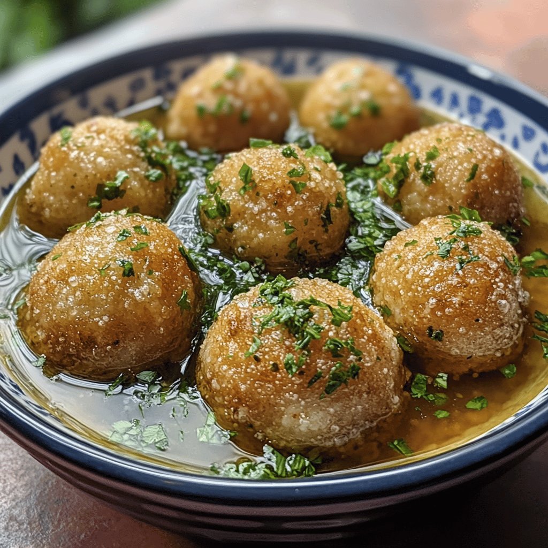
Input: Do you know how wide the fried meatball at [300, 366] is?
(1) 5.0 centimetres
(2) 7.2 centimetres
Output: 1
